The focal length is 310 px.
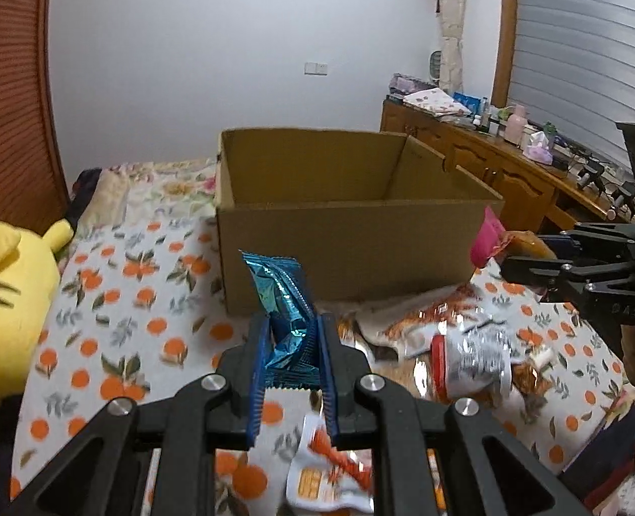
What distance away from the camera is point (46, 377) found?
0.616 feet

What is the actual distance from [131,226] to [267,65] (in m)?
1.856

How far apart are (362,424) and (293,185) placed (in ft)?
1.429

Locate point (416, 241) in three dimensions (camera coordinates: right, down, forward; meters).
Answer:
(0.097, -0.016, 0.294)

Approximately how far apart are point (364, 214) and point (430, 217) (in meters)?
0.074

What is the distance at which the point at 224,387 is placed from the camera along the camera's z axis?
0.239ft

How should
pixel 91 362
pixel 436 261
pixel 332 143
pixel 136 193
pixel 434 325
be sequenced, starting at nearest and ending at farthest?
pixel 91 362, pixel 434 325, pixel 436 261, pixel 332 143, pixel 136 193

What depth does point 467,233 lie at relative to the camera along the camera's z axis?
312 mm

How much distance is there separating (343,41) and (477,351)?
88.92 inches

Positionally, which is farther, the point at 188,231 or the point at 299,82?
the point at 299,82

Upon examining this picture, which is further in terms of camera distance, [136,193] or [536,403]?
[136,193]

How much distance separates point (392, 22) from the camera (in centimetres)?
180.6

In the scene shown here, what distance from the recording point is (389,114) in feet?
7.106

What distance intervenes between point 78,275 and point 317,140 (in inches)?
15.15

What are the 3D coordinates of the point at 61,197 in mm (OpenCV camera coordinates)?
(-1003, -228, 896)

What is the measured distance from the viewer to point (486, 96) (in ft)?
5.536

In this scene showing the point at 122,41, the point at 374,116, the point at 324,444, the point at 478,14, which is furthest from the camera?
the point at 374,116

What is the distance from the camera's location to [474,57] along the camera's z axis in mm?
1655

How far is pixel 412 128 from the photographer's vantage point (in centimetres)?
196.1

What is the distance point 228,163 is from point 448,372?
38.7 cm

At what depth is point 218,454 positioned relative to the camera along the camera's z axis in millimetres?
184

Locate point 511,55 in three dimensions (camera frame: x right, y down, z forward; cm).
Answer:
(131.4, -129.9, 141.3)

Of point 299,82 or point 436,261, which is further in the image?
point 299,82
